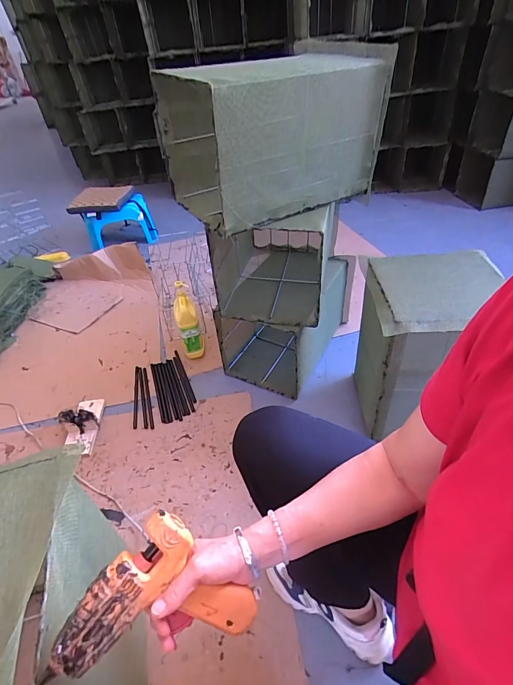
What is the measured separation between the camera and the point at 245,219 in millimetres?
743

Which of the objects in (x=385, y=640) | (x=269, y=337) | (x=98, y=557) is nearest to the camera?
(x=98, y=557)

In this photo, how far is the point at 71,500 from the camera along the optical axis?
529mm

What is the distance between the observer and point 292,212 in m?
0.815

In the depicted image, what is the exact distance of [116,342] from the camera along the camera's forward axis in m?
1.341

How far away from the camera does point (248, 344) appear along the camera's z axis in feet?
4.164

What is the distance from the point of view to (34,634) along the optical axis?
38.8cm

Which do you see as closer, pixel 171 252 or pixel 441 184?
pixel 171 252

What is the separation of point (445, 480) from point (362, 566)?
1.505ft

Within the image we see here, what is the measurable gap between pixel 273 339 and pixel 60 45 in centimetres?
226.5

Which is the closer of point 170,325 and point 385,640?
point 385,640

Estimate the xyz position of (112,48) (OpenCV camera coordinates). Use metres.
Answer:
(-0.798, -1.626, 1.991)

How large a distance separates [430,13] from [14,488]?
2569 millimetres

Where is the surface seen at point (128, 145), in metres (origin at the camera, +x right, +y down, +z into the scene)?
(-0.891, -1.366, 2.497)

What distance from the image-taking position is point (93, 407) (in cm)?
111.1

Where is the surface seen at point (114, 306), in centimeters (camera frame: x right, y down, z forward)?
(-60.1, -15.4, 152.0)

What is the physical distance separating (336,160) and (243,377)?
67.8 cm

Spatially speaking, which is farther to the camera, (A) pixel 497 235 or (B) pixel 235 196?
(A) pixel 497 235

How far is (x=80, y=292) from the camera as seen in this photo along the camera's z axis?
1613 mm

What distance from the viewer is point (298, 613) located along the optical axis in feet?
2.269

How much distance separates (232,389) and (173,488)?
34.9 cm

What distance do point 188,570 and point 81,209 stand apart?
1.814m

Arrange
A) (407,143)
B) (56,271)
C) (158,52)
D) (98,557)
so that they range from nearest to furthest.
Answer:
(98,557) < (56,271) < (158,52) < (407,143)
